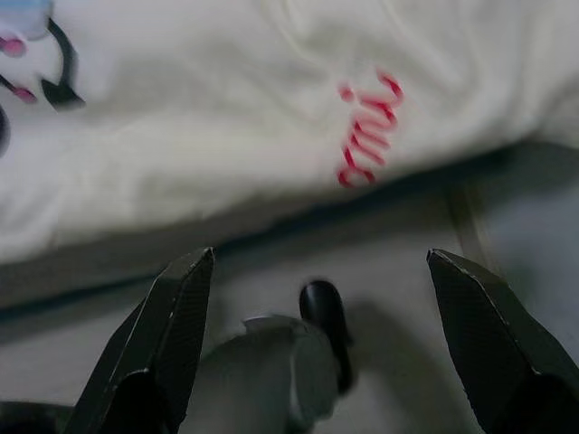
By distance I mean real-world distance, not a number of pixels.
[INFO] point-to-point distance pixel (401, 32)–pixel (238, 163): 116 mm
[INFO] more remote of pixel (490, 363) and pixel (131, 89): pixel (131, 89)
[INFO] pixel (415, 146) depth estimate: 215 mm
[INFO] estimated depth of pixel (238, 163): 217 mm
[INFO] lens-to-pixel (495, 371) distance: 77 mm
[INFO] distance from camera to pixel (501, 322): 76 mm
